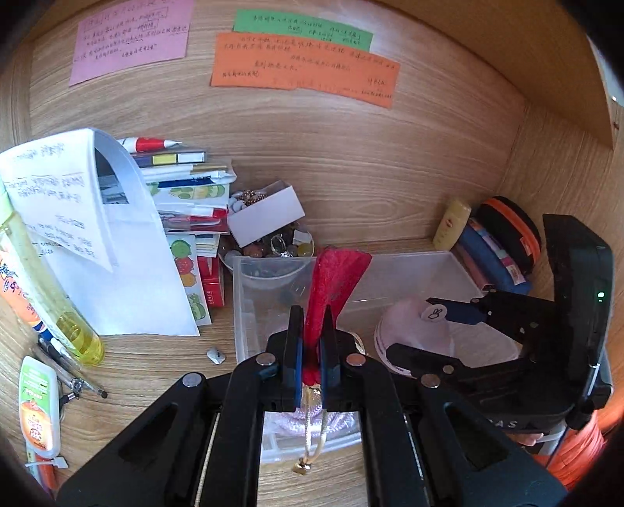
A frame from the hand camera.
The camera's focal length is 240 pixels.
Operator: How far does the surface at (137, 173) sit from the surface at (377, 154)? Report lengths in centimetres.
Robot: 27.6 centimetres
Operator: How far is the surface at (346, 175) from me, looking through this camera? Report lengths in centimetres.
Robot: 29.7 centimetres
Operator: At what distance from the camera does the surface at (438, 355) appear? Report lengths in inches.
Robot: 4.9 inches
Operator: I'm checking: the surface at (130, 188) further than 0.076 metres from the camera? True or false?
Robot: true
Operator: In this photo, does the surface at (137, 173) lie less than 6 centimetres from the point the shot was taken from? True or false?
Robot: false
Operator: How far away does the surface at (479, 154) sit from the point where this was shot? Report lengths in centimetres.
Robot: 32.4 centimetres
